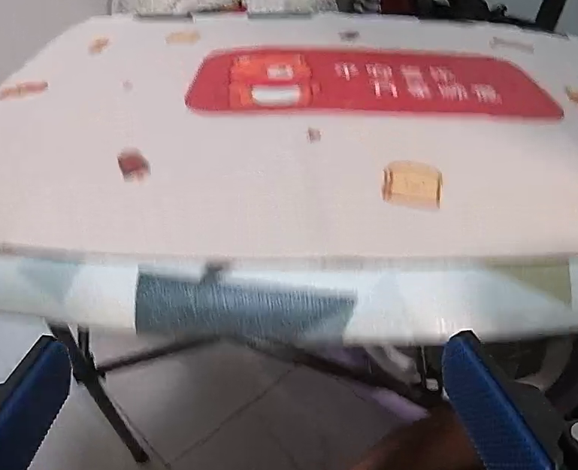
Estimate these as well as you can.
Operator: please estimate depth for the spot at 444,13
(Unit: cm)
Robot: The camera is 111.8 centimeters from the spot at 444,13.
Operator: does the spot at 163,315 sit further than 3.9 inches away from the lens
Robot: yes
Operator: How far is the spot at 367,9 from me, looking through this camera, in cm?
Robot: That's 83.8 centimeters.
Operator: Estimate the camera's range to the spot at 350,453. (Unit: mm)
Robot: Maybe 644 millimeters.
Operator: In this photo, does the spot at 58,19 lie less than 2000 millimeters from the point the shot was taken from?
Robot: yes
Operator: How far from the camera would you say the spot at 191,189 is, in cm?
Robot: 30.2 centimeters, roughly.
